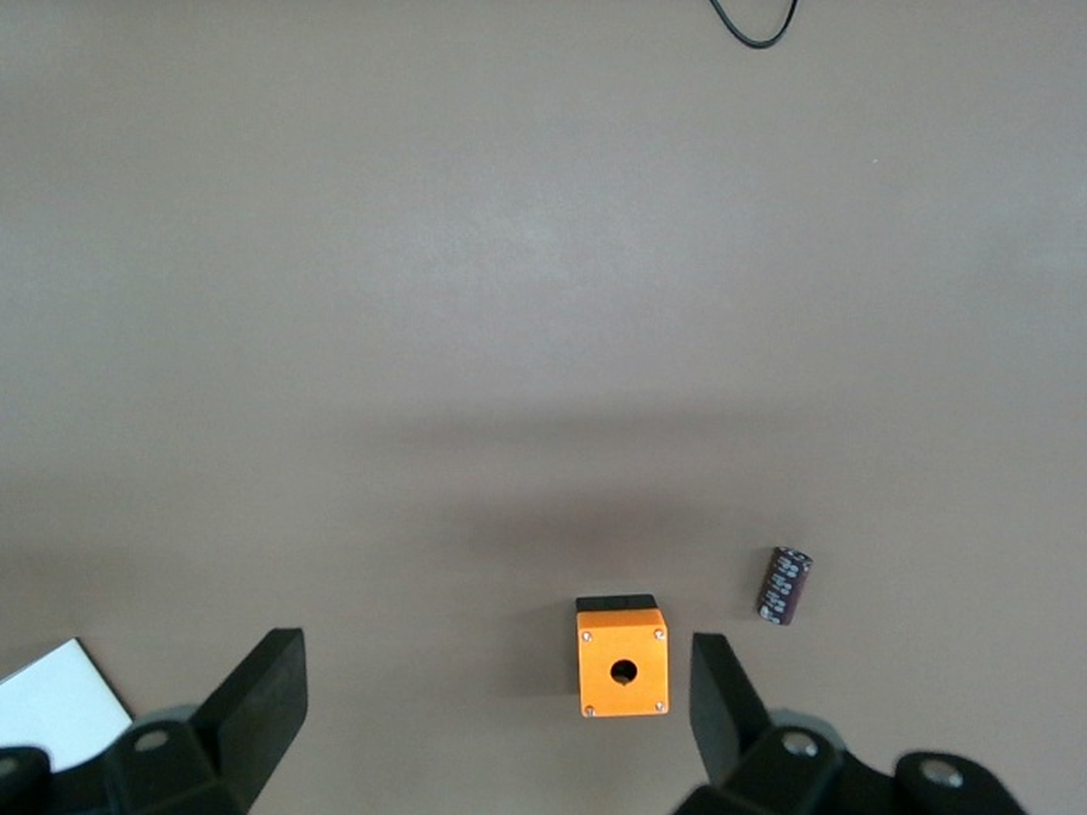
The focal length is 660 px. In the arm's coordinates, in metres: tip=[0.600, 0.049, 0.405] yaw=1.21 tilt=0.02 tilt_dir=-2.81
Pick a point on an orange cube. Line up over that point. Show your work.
Orange cube: at (622, 668)
Spot straight below the gripper: (536, 431)
Offset right in the picture ≈ 0.070 m
Offset up in the picture ≈ -0.193 m
Picture right, in the arm's axes = (cos(yaw), sin(yaw)) = (cos(1.21), sin(1.21)) = (0.353, 0.936)
Picture up, in the arm's axes = (-sin(yaw), cos(yaw)) = (-0.936, 0.353)
Move = offset right × picture right + offset up × picture up = 0.070 × (0.353, 0.936) + (-0.193) × (-0.936, 0.353) = (0.205, -0.003) m
New position = tip + move = (0.600, 0.049) + (0.205, -0.003) = (0.805, 0.046) m
Length of the move = √(0.205² + (-0.003)²) = 0.205 m
Already lined up (within 0.02 m)? 0.205 ≥ 0.02, so no
